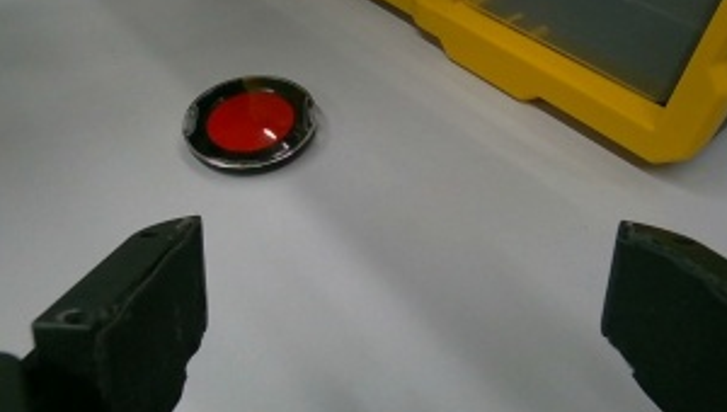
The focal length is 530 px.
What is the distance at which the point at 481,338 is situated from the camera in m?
0.180

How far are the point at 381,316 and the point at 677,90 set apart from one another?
0.138 metres

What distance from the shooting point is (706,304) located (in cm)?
7.7

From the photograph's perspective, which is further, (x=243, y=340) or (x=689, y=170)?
(x=689, y=170)

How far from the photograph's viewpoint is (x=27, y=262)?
0.204 metres

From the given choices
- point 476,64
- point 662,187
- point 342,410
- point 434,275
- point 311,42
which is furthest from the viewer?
point 311,42

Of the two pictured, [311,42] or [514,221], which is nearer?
[514,221]

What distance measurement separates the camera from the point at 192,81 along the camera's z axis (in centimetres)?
27.6

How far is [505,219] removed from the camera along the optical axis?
0.213m

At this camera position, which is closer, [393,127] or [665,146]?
[665,146]

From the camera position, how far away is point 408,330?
0.183 meters

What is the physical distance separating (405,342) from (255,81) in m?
0.150

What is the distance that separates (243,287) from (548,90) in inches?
6.31

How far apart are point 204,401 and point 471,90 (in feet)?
0.614

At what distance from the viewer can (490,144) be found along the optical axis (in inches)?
9.46

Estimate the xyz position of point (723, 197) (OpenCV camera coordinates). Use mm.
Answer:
(147, -3, 217)

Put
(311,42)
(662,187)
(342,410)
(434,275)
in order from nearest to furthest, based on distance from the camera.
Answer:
(342,410)
(434,275)
(662,187)
(311,42)

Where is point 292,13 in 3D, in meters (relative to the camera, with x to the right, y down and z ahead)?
(-0.043, -0.116, 0.316)

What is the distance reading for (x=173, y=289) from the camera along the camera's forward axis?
3.23 inches

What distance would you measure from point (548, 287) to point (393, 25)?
0.181 metres

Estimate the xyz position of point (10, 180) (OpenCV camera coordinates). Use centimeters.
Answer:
(-15.9, -1.1, 23.2)

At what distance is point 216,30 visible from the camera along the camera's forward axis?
0.307 m

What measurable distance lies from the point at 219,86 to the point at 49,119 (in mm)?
88
